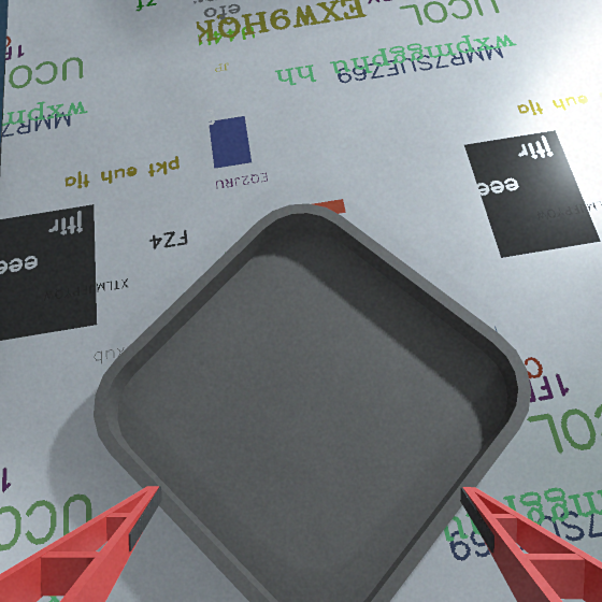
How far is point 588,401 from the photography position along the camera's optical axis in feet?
1.069

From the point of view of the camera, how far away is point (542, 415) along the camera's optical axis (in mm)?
324

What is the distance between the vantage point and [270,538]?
0.303 m

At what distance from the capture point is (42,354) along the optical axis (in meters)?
0.351

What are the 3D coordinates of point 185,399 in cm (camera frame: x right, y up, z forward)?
(-7.0, -5.9, 33.3)

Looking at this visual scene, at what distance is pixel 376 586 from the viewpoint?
0.950ft

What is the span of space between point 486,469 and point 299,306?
14.4 centimetres

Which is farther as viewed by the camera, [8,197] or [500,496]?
[8,197]

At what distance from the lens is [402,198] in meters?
0.381

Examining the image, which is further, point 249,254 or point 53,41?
point 53,41

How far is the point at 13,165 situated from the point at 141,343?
18.8 centimetres

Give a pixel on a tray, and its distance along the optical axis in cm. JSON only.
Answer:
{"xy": [312, 411], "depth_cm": 32.8}

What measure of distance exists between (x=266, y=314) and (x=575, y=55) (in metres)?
0.311

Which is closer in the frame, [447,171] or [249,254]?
[249,254]

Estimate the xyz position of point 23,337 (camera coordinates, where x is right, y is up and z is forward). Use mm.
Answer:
(-179, -23, 355)

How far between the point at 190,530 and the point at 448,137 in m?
0.310

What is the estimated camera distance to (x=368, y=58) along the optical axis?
428mm

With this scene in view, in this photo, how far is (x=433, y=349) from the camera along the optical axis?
13.31 inches
